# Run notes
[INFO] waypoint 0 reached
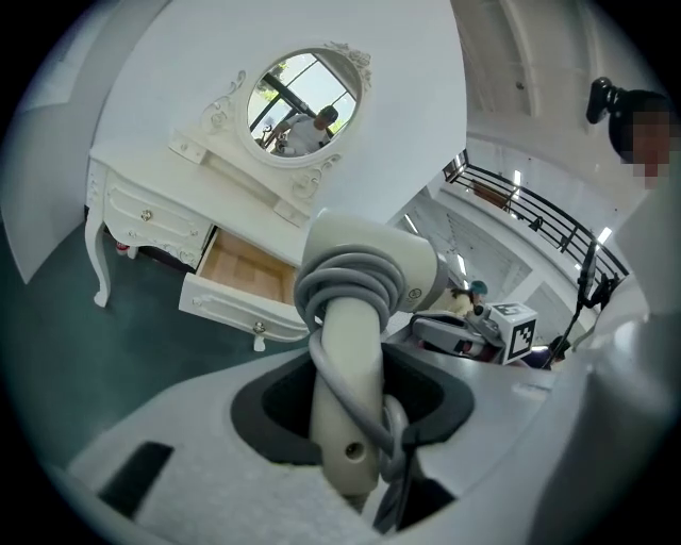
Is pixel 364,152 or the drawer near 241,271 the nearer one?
The drawer near 241,271
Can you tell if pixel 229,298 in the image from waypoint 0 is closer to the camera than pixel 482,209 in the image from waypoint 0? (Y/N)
Y
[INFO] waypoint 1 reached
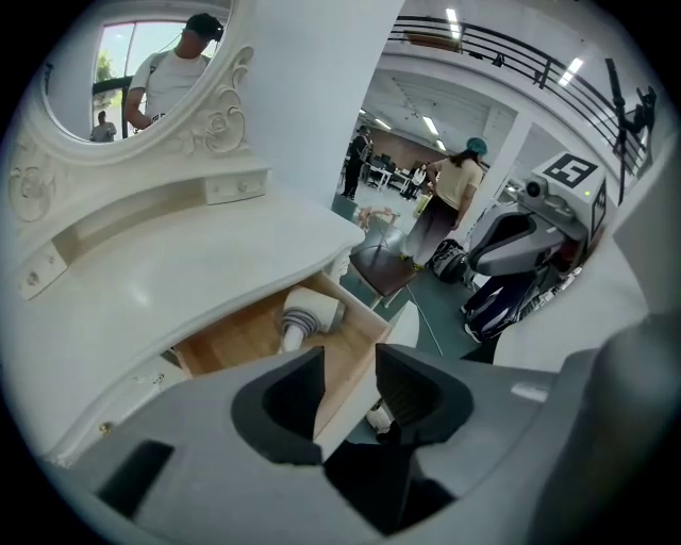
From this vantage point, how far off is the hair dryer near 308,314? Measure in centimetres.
30.1 cm
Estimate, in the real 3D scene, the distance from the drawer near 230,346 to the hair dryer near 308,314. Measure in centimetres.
17.0 cm
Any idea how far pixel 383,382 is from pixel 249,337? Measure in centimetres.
30.4 cm
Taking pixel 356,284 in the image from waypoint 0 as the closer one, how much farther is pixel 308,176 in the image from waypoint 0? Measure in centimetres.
64.7 cm
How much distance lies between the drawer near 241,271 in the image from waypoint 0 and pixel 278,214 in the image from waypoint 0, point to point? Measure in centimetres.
36.3 cm
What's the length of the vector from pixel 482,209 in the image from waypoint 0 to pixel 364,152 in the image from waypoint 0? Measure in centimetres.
265.8 cm
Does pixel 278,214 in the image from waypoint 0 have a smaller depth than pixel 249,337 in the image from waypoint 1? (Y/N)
N
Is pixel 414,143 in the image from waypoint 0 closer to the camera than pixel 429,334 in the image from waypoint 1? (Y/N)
Y
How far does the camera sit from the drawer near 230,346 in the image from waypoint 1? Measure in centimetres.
26.0 cm
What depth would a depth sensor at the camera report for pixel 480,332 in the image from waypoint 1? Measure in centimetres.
129.1 cm
